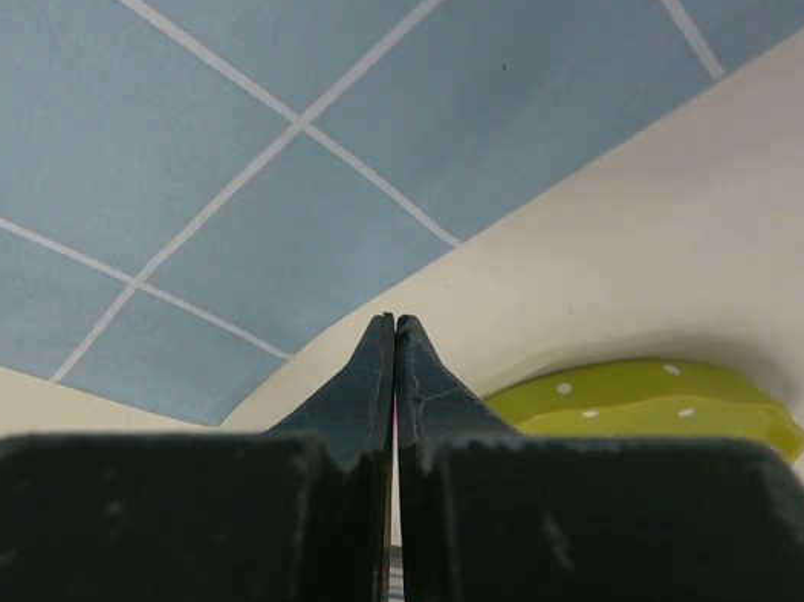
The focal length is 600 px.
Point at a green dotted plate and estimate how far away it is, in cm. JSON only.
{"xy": [648, 399], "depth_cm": 23.1}
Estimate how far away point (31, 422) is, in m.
0.255
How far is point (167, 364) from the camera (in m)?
0.227
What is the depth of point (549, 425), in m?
0.240
